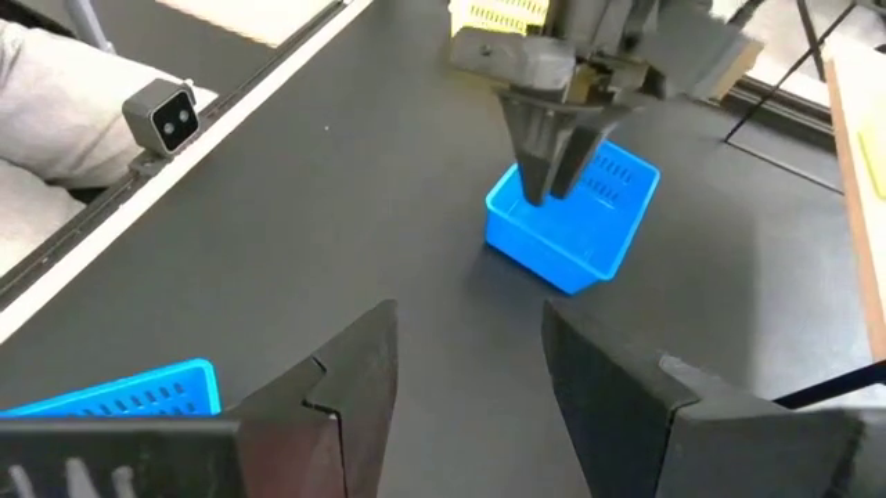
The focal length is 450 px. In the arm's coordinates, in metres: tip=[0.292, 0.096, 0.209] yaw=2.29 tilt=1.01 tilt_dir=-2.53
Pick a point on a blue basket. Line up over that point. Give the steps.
Blue basket: pixel (579, 233)
Going straight down, the gripper lands at: (402, 482)
Offset right in the image ~ 0.156 m
Offset up in the image ~ 0.217 m
Image right, in the arm's axes = (cos(yaw), sin(yaw)) = (cos(2.29), sin(2.29)) = (-0.659, 0.752)
Image up, in the arm's axes = (-sin(yaw), cos(yaw)) = (-0.752, -0.659)
Move = offset right * image right + offset up * image up = 0.156 * (-0.659, 0.752) + 0.217 * (-0.752, -0.659) = (-0.266, -0.026) m
Target = tip + move = (0.292, 0.096) + (-0.266, -0.026) = (0.026, 0.070) m
Distance to move = sqrt((-0.266)**2 + (-0.026)**2) = 0.267 m
Already lined up (within 0.02 m)? 0.267 >= 0.02, so no
